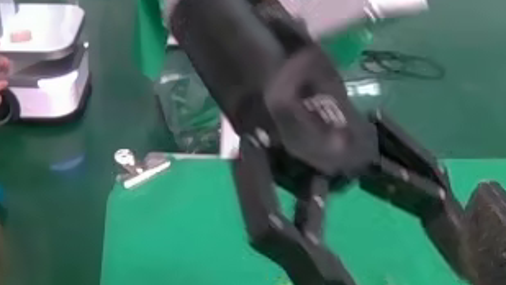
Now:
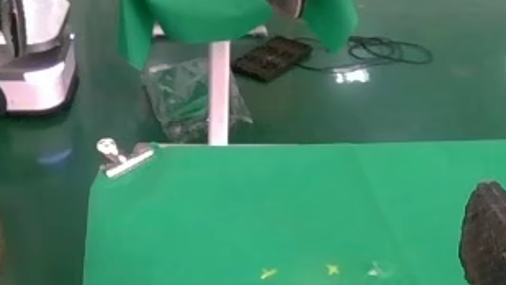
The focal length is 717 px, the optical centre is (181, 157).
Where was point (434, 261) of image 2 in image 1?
[447, 277]
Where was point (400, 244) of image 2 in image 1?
[413, 260]
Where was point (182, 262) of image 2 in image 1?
[196, 274]
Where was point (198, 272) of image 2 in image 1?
[212, 284]
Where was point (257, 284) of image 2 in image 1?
out of view
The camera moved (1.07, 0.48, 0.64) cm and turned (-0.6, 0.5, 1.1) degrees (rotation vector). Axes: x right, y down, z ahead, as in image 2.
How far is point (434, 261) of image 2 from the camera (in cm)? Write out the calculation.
Match in image 1: (447, 277)
Lens distortion: small
With the camera's turn undone = (447, 277) rotated by (0.6, -0.5, -1.1) degrees = (442, 264)
Disparity in x = 442 − 434 = 8 px, too small to triangulate
Depth ≈ 75.9 cm
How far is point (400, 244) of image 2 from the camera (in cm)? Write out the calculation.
Match in image 1: (413, 260)
Lens distortion: small
With the camera's turn undone = (413, 260) rotated by (0.6, -0.5, -1.1) degrees = (408, 248)
Disparity in x = 408 − 400 = 8 px, too small to triangulate
Depth ≈ 78.4 cm
